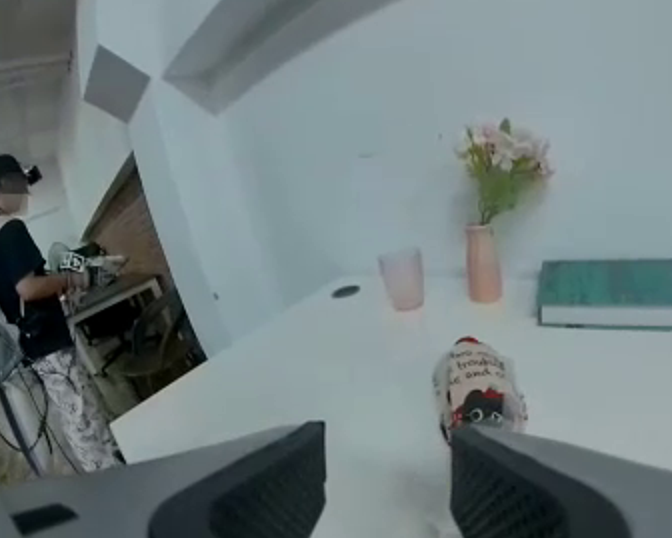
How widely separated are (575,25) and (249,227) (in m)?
1.043

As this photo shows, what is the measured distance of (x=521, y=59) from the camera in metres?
0.376

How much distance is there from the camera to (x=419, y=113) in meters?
0.533

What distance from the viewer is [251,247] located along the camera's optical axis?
108.4cm

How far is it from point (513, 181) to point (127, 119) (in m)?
1.390

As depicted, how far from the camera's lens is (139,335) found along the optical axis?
5.716 feet

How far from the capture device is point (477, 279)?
458mm

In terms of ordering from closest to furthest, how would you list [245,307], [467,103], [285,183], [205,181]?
[467,103], [285,183], [205,181], [245,307]

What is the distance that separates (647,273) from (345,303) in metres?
0.551

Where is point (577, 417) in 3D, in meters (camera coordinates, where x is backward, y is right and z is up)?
(-0.205, 0.218, -0.138)

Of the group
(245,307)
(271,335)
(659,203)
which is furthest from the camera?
(245,307)

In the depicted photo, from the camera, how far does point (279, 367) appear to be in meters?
0.458

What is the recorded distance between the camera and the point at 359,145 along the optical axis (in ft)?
2.131

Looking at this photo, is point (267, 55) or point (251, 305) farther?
point (251, 305)

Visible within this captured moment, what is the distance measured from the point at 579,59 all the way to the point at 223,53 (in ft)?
3.057

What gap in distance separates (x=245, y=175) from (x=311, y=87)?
0.400 m

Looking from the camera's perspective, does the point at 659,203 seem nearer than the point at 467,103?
Yes

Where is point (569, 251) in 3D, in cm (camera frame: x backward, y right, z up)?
(-43.4, 40.6, 3.5)

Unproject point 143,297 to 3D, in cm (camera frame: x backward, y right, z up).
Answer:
(-250.2, -171.8, -23.4)

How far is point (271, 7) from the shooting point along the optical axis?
2.069ft

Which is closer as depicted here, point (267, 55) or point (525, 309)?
point (525, 309)

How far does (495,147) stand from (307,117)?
50.2 centimetres

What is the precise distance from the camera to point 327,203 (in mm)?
780
